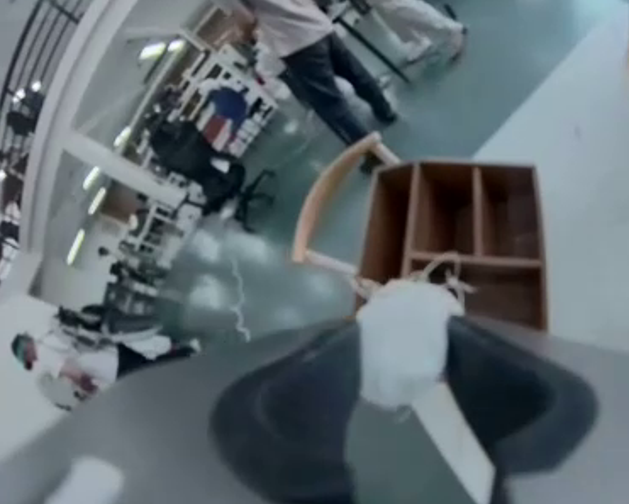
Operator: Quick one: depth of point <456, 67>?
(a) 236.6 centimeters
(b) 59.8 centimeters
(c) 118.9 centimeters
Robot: (c)
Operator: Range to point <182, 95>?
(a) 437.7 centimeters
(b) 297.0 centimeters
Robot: (b)
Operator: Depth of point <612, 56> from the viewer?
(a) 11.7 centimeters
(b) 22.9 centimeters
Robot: (a)
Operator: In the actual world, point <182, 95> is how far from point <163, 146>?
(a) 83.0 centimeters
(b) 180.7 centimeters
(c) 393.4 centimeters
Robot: (b)
